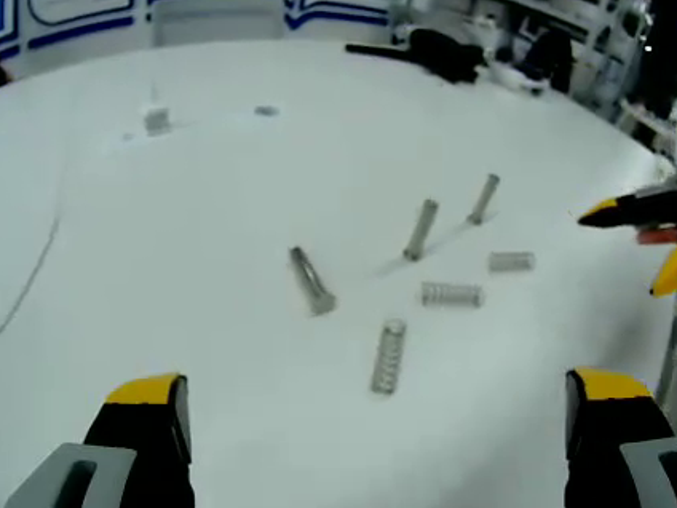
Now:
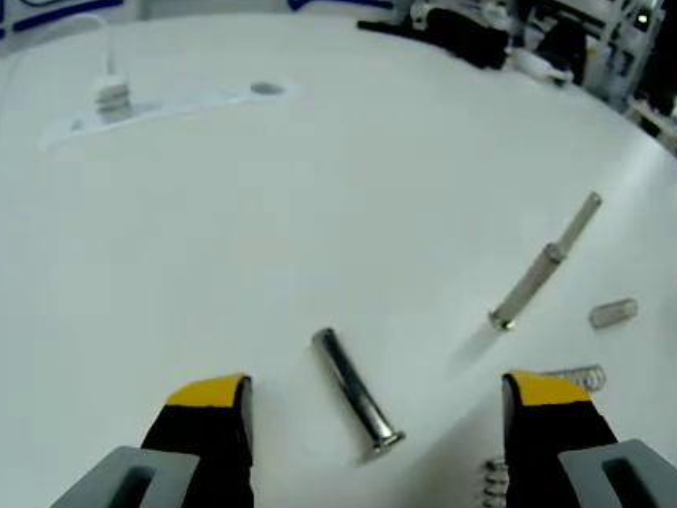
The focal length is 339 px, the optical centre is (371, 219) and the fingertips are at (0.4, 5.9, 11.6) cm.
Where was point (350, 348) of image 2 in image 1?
[311, 260]
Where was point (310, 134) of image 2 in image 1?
[300, 144]
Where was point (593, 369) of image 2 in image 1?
[476, 290]
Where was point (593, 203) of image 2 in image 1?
[493, 179]
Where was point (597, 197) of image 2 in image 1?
[497, 175]
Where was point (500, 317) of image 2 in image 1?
[410, 252]
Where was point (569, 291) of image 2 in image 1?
[475, 243]
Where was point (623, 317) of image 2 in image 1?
[523, 266]
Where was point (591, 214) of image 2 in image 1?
[493, 188]
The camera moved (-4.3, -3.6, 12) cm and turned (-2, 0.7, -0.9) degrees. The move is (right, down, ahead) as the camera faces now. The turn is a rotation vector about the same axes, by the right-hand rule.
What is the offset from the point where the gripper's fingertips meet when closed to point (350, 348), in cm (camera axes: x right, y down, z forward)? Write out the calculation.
In image 1: (311, 260)
Lens distortion: small
Corrected for the turn = (311, 260) rotated by (2, -0.7, 0.9) degrees = (306, 247)
Parallax in y = 247 - 348 = -101 px
Pixels from centre = 247 - 219 = 28 px
Depth = (focal length * move down - pixels from centre * move ahead) / parallax = (339 * (-3.6) - 28 * 12) / (-101) = (-1220.4 - 336) / (-101) = -1556.4 / (-101) = 15.4 cm
Right of the camera ~ -1.0 cm
Down from the camera ~ 6.2 cm
From the fingertips = (right, down, depth) - fingertips = (-1.0, 6.2, 15.4) - (0.4, 5.9, 11.6) = (-1.4, 0.3, 3.8) cm
Between the fingers? no
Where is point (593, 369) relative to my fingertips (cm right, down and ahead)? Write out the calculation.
In image 1: (476, 290)
Lens distortion: too large to triangulate
Depth ~ 15.4 cm
Right of the camera ~ 13.1 cm
Down from the camera ~ 8.8 cm
From the fingertips = (right, down, depth) - fingertips = (13.1, 8.8, 15.4) - (0.4, 5.9, 11.6) = (12.7, 2.9, 3.8) cm
Between the fingers? no
